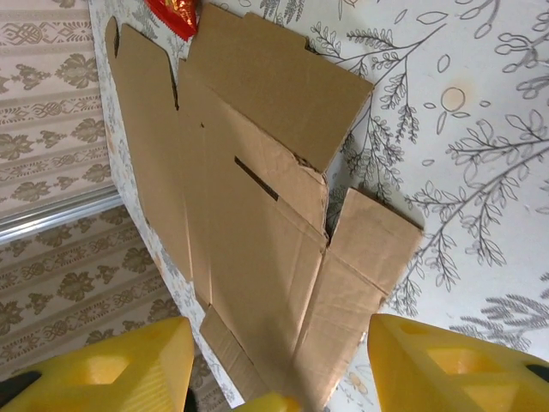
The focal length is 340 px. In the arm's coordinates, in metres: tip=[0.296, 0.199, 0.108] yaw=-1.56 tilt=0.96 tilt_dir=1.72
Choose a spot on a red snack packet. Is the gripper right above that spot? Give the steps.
Red snack packet: pixel (177, 13)
Going straight down, the gripper lands at: (462, 218)
Gap right in the picture ≈ -0.205 m
Gap up in the picture ≈ 0.074 m
Picture right, in the arm's axes = (cos(yaw), sin(yaw)) = (cos(-1.56), sin(-1.56)) = (0.011, -1.000)
Picture up, in the arm's axes = (-sin(yaw), cos(yaw)) = (1.000, 0.011)
Move = gap right * picture right + gap up * picture up = -0.205 * (0.011, -1.000) + 0.074 * (1.000, 0.011) = (0.072, 0.206) m
Goal = tip + move = (0.296, 0.199) + (0.072, 0.206) = (0.368, 0.405) m
Length of the move = sqrt(0.072^2 + 0.206^2) = 0.218 m
Lined up (within 0.02 m)? 0.218 >= 0.02, so no
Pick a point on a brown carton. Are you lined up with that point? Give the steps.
Brown carton: pixel (233, 146)
Going straight down, the gripper lands at: (462, 218)
Gap right in the picture ≈ -0.172 m
Gap up in the picture ≈ -0.017 m (as if seen from straight overhead; perspective puts the point's pixel above the landing spot)
Picture right, in the arm's axes = (cos(yaw), sin(yaw)) = (cos(-1.56), sin(-1.56)) = (0.011, -1.000)
Picture up, in the arm's axes = (-sin(yaw), cos(yaw)) = (1.000, 0.011)
Move = gap right * picture right + gap up * picture up = -0.172 * (0.011, -1.000) + (-0.017) * (1.000, 0.011) = (-0.019, 0.172) m
Goal = tip + move = (0.296, 0.199) + (-0.019, 0.172) = (0.277, 0.371) m
Length of the move = sqrt((-0.019)^2 + 0.172^2) = 0.173 m
Lined up (within 0.02 m)? 0.173 >= 0.02, so no
